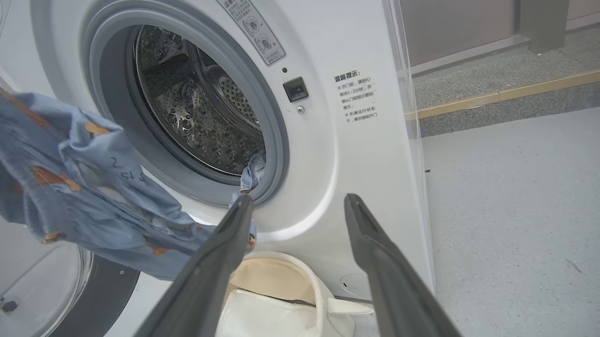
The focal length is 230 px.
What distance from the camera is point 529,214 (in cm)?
50.3

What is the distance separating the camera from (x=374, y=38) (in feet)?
0.59

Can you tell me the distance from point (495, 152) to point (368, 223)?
81.0 cm

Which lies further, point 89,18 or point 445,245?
point 445,245

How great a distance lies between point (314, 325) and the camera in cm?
42.5

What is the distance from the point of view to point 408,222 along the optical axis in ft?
0.96

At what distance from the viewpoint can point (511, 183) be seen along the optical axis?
577 mm

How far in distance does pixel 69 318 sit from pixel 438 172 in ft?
2.97

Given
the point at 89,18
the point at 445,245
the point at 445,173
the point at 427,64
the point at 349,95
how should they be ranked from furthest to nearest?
the point at 427,64 > the point at 445,173 > the point at 445,245 > the point at 89,18 > the point at 349,95

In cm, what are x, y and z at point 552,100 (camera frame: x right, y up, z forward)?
(78.3, 21.2, 67.5)

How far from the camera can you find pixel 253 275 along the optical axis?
0.48 meters

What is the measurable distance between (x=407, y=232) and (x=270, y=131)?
22.2cm

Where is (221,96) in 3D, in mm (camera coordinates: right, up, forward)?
(-233, 220, 693)

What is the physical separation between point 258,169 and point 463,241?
0.48 meters

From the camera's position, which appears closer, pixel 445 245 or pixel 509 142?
pixel 445 245

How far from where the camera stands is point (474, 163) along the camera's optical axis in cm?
66.7

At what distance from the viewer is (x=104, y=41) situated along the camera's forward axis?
289 millimetres
